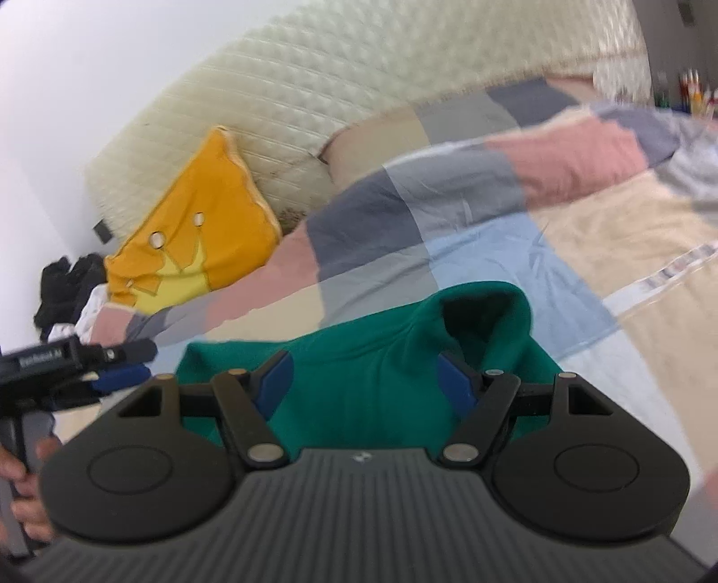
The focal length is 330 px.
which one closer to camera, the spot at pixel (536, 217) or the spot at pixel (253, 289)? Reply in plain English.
The spot at pixel (536, 217) and the spot at pixel (253, 289) differ in depth, and the closer of them is the spot at pixel (536, 217).
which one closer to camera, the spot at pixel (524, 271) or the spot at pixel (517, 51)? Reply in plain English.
The spot at pixel (524, 271) and the spot at pixel (517, 51) differ in depth, and the closer of them is the spot at pixel (524, 271).
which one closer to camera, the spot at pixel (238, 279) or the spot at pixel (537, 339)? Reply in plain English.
The spot at pixel (238, 279) and the spot at pixel (537, 339) differ in depth, and the closer of them is the spot at pixel (537, 339).
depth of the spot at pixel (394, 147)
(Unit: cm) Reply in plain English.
The camera's distance to the spot at pixel (394, 147) comes out to 62.0cm.
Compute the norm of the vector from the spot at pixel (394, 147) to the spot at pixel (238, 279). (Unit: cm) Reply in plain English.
Measured point to point, the spot at pixel (394, 147) and the spot at pixel (238, 279) are 43.4cm apart.
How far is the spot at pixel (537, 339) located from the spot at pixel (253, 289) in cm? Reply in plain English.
The real-world distance between the spot at pixel (537, 339) and the spot at pixel (253, 289) is approximately 47.4cm.
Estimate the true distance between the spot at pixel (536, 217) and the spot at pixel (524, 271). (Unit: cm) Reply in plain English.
Measured point to point, the spot at pixel (536, 217) and the spot at pixel (524, 271) are 11.2cm apart.
